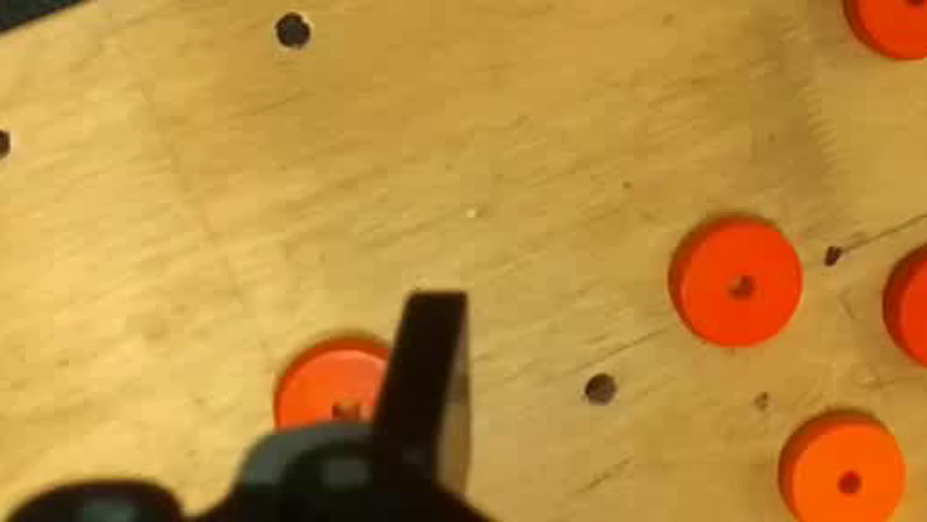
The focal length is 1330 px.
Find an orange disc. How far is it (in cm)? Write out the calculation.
Position in the image: (837, 464)
Edges: (779, 476), (904, 476)
Span in the image = 904 − 779 = 125 px
Real span ≈ 3.8 cm
Depth = focal length × real span ÷ span in the image = 1330 × 3.8 ÷ 125 = 40.4 cm
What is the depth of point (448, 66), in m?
0.352
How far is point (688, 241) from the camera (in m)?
0.373
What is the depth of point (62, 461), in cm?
35.0
